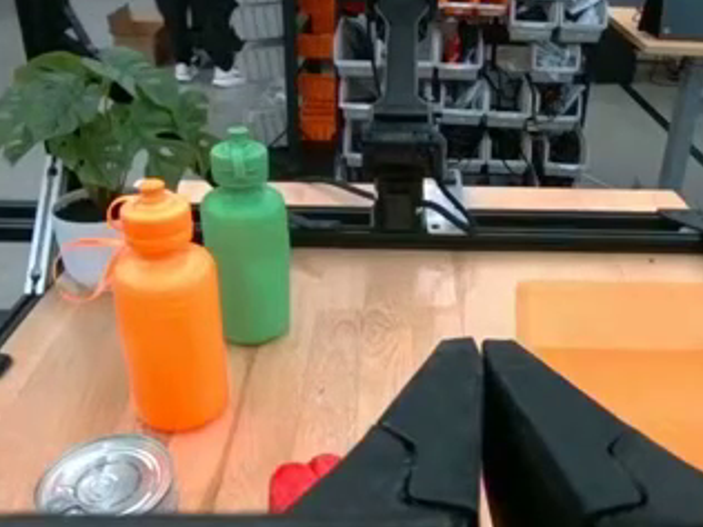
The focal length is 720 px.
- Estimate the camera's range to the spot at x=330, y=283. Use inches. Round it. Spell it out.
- thirty inches
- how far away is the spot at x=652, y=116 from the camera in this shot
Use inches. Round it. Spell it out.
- one hundred forty-nine inches
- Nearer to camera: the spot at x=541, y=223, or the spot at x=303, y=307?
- the spot at x=303, y=307
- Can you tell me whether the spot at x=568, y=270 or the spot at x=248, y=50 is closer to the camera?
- the spot at x=568, y=270
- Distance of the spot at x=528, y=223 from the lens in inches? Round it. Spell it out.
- thirty-four inches
